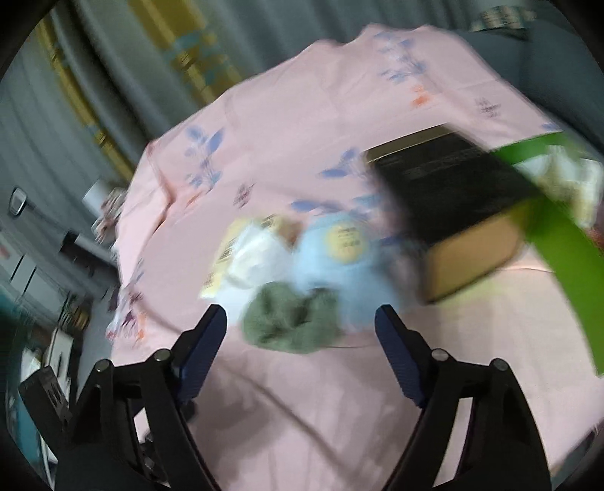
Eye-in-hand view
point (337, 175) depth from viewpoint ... 0.370 m.
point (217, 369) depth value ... 0.230 m.
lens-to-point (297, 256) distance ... 0.187 m.
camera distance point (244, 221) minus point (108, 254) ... -0.710 m.
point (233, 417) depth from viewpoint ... 0.185 m.
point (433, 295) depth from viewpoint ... 0.172 m.
